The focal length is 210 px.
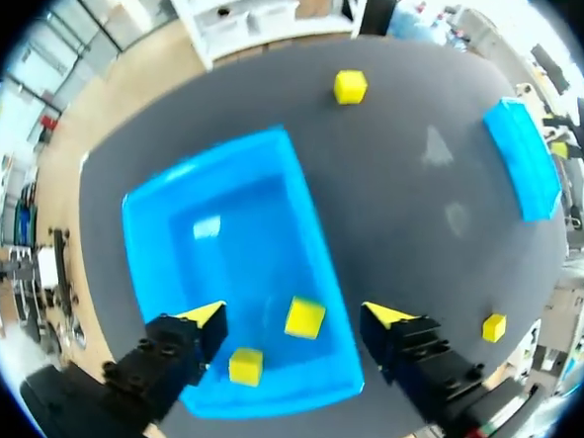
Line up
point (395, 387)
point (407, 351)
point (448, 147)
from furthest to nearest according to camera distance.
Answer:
point (448, 147)
point (395, 387)
point (407, 351)

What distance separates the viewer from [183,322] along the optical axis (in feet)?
0.243

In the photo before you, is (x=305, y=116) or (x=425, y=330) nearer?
(x=425, y=330)

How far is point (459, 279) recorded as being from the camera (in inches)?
7.74

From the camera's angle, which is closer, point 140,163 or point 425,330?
point 425,330

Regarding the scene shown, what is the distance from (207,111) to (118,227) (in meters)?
0.208

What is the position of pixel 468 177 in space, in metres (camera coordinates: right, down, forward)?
(0.258, -0.065, 0.218)

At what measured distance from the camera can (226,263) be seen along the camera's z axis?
21.0cm

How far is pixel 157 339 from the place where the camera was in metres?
0.060

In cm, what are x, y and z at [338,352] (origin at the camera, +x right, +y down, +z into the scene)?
(5.0, 14.3, 18.7)

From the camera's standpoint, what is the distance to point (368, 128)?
23.0cm

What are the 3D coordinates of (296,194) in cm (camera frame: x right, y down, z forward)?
(0.4, -1.8, 15.3)

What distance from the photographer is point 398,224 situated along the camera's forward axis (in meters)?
0.210

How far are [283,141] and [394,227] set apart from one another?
149mm

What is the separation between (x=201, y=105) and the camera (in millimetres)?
242

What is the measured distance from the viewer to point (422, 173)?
21.9 cm

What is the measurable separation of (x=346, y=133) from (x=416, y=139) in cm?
10.0

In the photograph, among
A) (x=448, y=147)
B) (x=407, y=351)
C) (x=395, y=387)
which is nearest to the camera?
(x=407, y=351)

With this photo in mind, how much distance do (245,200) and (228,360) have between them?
0.187 m

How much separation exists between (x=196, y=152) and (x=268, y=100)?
114mm

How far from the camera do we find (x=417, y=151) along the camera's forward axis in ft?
0.736

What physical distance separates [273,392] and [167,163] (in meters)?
0.289

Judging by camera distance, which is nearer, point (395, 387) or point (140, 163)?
point (395, 387)
